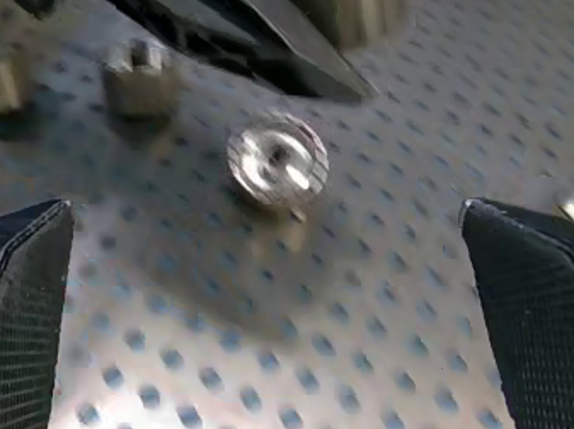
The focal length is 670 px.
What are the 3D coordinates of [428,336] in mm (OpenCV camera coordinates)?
(51, 45, 263)

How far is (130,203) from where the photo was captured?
0.904 ft

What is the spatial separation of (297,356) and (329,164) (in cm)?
9.4

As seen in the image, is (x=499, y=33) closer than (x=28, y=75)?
No

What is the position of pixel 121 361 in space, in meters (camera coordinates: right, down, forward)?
(-0.058, 0.052, 0.236)

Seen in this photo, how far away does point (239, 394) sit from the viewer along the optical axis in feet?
0.778

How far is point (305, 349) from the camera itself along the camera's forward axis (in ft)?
0.824

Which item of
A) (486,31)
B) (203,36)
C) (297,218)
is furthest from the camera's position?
(486,31)

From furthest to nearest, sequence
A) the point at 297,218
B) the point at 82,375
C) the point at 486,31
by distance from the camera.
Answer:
the point at 486,31
the point at 297,218
the point at 82,375

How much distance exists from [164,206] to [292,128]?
0.067 meters

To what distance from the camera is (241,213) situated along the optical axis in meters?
0.282

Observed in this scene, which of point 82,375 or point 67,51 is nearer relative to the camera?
point 82,375

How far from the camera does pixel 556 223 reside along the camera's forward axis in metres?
0.091

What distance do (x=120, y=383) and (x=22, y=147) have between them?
118mm

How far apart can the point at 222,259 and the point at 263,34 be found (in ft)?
0.451

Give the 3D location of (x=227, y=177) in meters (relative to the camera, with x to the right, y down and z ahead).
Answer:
(-0.026, -0.016, 0.292)

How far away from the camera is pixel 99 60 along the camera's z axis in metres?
0.323

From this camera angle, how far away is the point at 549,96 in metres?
0.355

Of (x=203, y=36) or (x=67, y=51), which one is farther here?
(x=67, y=51)

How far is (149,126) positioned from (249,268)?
3.35 inches

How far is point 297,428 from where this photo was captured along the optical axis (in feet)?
0.767

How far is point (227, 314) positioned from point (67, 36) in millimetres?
174

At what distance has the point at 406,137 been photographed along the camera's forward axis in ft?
1.058
